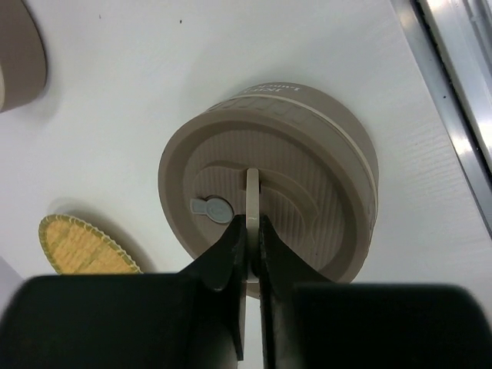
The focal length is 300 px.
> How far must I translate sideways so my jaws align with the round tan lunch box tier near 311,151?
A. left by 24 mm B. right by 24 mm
B
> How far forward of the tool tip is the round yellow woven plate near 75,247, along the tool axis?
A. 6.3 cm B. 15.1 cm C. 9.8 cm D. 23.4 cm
C
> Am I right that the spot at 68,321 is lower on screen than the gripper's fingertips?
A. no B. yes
B
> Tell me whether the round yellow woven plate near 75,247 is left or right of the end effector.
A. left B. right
A
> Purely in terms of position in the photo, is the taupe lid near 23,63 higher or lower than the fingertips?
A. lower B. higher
B
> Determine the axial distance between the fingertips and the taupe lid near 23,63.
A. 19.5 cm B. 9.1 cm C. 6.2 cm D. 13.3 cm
D
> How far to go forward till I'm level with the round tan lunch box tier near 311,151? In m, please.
0.007 m
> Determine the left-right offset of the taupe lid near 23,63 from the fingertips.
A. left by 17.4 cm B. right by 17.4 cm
A
